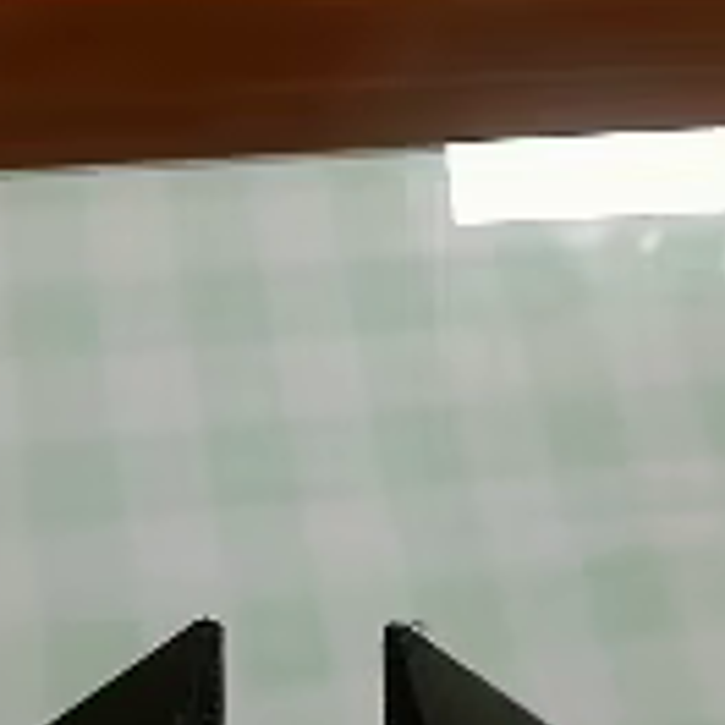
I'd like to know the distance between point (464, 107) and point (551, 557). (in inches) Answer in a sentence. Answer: That's roughly 9.6 inches.
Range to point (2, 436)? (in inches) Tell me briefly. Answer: Maybe 22.1 inches.
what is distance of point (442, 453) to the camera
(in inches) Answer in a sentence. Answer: The camera is 23.3 inches from point (442, 453).
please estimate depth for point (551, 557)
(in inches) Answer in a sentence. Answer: The depth is 22.7 inches.
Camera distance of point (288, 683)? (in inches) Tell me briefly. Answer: 20.9 inches.
